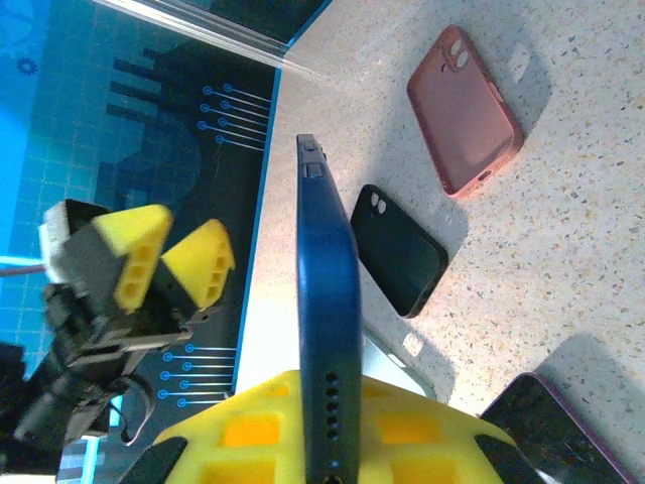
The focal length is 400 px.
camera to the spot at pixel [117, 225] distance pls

23.0cm

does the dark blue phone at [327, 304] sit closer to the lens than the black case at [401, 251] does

yes

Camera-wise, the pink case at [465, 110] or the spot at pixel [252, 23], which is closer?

the pink case at [465, 110]

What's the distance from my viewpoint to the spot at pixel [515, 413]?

24.2cm

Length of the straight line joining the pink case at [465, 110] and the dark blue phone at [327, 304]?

32.5cm

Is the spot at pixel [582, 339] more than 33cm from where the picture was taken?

no

